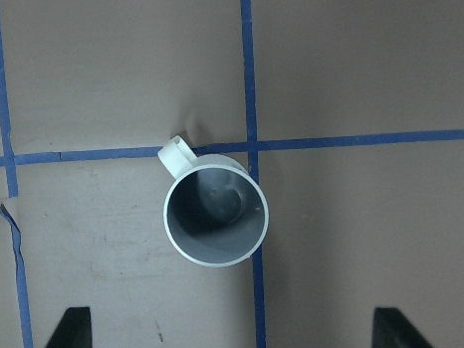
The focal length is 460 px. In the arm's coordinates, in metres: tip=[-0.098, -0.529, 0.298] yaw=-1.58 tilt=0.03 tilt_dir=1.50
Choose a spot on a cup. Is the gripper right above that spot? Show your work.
Cup: pixel (215, 206)
Spot straight below the gripper: (213, 179)
Offset right in the image: about 0.002 m
Offset up in the image: about -0.027 m
Image right, in the arm's axes = (cos(yaw), sin(yaw)) = (cos(-1.58), sin(-1.58)) = (-0.009, -1.000)
Image up, in the arm's axes = (-sin(yaw), cos(yaw)) = (1.000, -0.009)
Move = offset right * image right + offset up * image up = 0.002 * (-0.009, -1.000) + (-0.027) * (1.000, -0.009) = (-0.027, -0.002) m
New position = tip + move = (-0.098, -0.529) + (-0.027, -0.002) = (-0.125, -0.531) m
Distance to move = sqrt((-0.027)^2 + (-0.002)^2) = 0.027 m
Lined up (within 0.02 m)? 0.027 >= 0.02, so no
